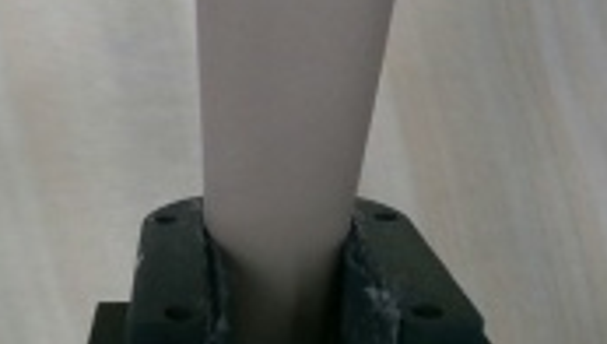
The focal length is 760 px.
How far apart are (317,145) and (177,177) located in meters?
0.090

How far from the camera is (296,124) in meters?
0.077

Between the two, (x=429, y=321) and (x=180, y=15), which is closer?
(x=429, y=321)

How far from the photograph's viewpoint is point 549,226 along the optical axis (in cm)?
15.9

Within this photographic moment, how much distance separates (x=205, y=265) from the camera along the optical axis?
8.9 cm

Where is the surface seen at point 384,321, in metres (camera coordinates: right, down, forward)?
(0.008, 0.016, 0.080)

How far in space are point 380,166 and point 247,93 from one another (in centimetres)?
8.8

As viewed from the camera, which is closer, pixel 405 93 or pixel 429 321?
pixel 429 321

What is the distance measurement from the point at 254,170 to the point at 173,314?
17 mm

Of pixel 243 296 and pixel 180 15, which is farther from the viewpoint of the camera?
pixel 180 15

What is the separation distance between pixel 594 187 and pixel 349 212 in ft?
0.277

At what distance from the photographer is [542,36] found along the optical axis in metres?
0.155

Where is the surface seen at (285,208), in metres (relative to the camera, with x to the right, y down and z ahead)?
(-0.002, 0.004, 0.085)

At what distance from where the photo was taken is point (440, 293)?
0.272ft

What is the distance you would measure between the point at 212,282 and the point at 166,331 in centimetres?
1.5

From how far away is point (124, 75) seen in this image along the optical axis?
163mm

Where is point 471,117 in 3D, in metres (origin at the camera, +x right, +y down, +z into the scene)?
(0.033, -0.011, 0.158)

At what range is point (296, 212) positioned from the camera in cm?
8.5

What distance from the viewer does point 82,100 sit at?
0.164 meters

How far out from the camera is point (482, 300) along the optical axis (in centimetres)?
16.2
